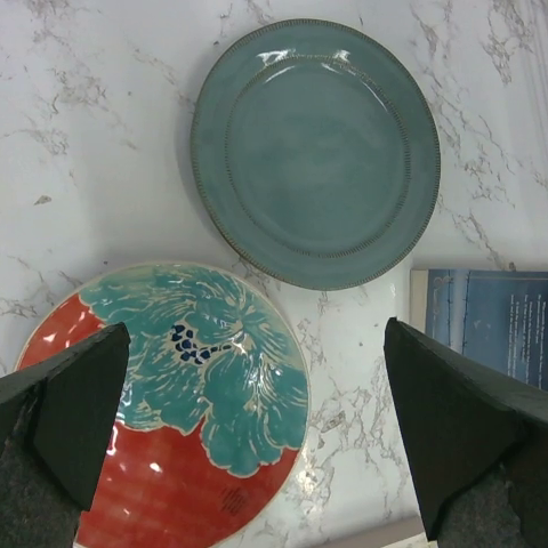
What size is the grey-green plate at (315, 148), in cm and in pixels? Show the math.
True size ≈ 22.1 cm
Opposite edges: (254, 31), (376, 276)
Apparent size = √((376 − 254)² + (276 − 31)²) = 274 px
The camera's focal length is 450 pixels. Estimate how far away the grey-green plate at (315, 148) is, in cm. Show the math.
Distance = focal length × true size / apparent size = 450 × 22.1 / 274 = 36.3 cm
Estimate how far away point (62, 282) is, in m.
0.326
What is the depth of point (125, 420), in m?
0.328
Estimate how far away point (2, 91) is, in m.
0.316
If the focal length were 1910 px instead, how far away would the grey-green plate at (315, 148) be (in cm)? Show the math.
Distance = focal length × true size / apparent size = 1910 × 22.1 / 274 = 154.1 cm
